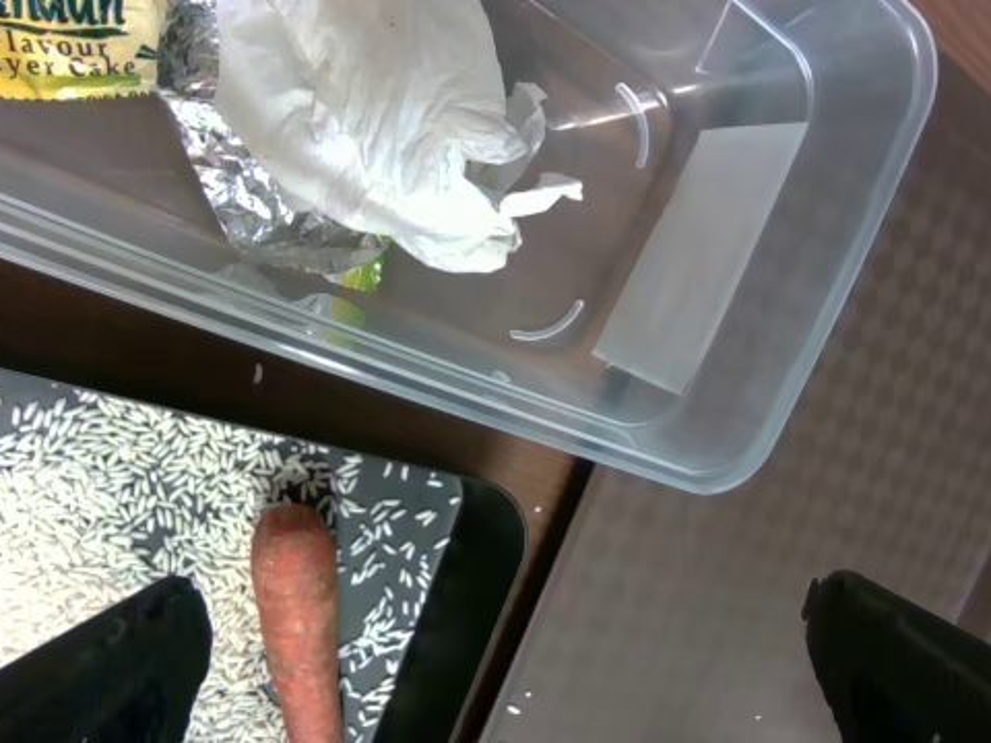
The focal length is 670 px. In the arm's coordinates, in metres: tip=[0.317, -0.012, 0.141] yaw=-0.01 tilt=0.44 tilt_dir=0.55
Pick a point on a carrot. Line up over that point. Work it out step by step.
Carrot: at (294, 550)
Where the gripper would land: (338, 375)
Error right in the image: about -0.020 m
Error up in the image: about -0.048 m
Image right, in the arm's axes = (cos(yaw), sin(yaw)) = (cos(-0.01), sin(-0.01)) = (1.000, -0.010)
Image up, in the arm's axes = (-sin(yaw), cos(yaw)) = (0.010, 1.000)
Move = error right * image right + error up * image up = -0.020 * (1.000, -0.010) + (-0.048) * (0.010, 1.000) = (-0.020, -0.048) m
Target = tip + move = (0.317, -0.012) + (-0.020, -0.048) = (0.297, -0.060) m
Length of the move = sqrt((-0.020)^2 + (-0.048)^2) = 0.052 m
Already lined up (within 0.02 m)? 0.052 >= 0.02, so no
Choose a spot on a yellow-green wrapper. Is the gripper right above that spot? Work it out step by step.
Yellow-green wrapper: at (32, 50)
Where the gripper would land: (338, 375)
Error right in the image: about -0.076 m
Error up in the image: about 0.095 m
Image right, in the arm's axes = (cos(yaw), sin(yaw)) = (cos(-0.01), sin(-0.01)) = (1.000, -0.010)
Image up, in the arm's axes = (-sin(yaw), cos(yaw)) = (0.010, 1.000)
Move = error right * image right + error up * image up = -0.076 * (1.000, -0.010) + 0.095 * (0.010, 1.000) = (-0.075, 0.096) m
Target = tip + move = (0.317, -0.012) + (-0.075, 0.096) = (0.242, 0.084) m
Length of the move = sqrt((-0.075)^2 + 0.096^2) = 0.122 m
Lined up (within 0.02 m)? 0.122 >= 0.02, so no
